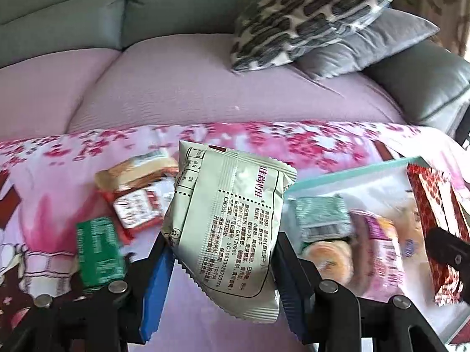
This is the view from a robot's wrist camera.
Question: Need to know the nearer one: the pink floral cloth at (6, 214) or the green-printed white snack pack at (219, 228).
Answer: green-printed white snack pack

Question: How broad is the green-printed white snack pack at (219, 228) in inches?
Answer: 2

Question: How much does the green-printed white snack pack at (219, 228) measure along its longest side in inches?
Answer: 3

Question: Could you work out the distance between the green pack at (101, 261) and the pink floral cloth at (6, 214) in inches?
Answer: 7

